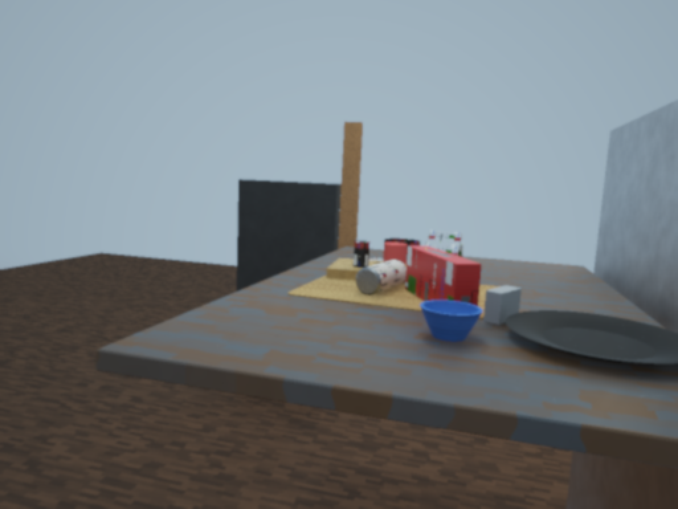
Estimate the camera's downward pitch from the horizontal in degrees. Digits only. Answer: 8
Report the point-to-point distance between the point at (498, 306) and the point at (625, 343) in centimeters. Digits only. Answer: 17.7
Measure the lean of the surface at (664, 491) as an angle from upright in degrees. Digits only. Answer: 0
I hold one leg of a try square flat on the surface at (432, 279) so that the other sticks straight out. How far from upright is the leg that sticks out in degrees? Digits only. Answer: 90
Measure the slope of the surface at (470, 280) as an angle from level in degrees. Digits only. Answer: 90
